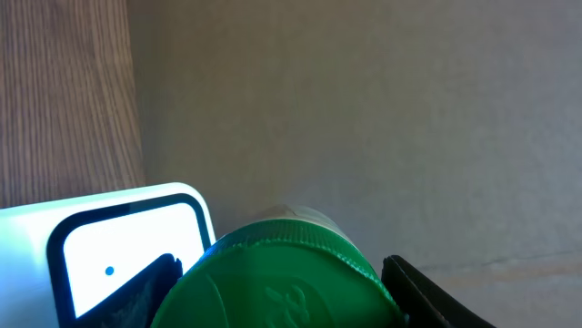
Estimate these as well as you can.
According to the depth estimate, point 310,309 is 6.7 centimeters from the camera.
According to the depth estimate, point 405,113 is 22.4 centimeters from the camera.
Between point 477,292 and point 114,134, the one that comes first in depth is point 477,292.
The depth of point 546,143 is 19.2 centimeters.
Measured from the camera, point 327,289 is 6.7 centimeters away.
